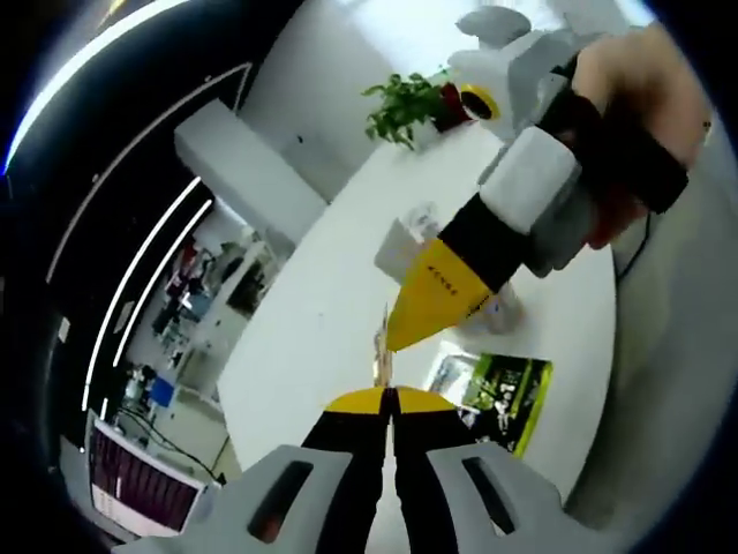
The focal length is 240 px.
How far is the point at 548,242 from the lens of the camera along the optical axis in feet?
0.24

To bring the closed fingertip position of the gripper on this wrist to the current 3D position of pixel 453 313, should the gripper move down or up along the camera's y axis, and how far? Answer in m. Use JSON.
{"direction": "up", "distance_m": 0.035}

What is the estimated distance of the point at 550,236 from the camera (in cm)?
7.1

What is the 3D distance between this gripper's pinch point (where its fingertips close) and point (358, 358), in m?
0.33

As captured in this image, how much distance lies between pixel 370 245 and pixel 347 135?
8.681 ft

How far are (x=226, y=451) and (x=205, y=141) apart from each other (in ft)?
11.18

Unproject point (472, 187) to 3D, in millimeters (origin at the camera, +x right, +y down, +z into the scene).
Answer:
(234, -210, 525)

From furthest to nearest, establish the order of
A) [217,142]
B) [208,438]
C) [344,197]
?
[217,142] > [208,438] > [344,197]

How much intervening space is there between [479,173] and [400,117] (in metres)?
0.45

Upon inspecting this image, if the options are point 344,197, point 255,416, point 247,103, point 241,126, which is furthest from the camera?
point 247,103

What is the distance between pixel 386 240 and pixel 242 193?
2.82m

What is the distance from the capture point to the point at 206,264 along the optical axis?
372.0cm

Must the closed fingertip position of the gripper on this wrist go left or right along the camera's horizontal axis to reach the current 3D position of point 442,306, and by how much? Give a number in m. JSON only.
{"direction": "right", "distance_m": 0.030}

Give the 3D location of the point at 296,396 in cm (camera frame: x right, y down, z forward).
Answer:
(-17.0, 26.6, 47.5)

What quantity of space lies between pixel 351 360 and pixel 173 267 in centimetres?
577.3

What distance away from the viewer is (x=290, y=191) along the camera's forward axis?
2805 millimetres

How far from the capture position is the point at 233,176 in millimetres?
2312

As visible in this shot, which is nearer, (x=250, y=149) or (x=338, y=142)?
(x=250, y=149)

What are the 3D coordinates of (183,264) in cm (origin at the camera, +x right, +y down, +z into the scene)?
(-426.0, -23.8, 427.0)

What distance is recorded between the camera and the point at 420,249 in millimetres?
254

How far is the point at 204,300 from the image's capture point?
2792 millimetres

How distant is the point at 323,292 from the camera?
68.9 cm

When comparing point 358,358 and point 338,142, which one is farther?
point 338,142

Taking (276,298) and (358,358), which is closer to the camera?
(358,358)

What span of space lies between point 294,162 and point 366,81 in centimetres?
190.2

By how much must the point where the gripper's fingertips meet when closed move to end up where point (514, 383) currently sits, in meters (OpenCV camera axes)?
(0.164, 0.073, 0.103)

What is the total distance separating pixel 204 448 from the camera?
155.6cm
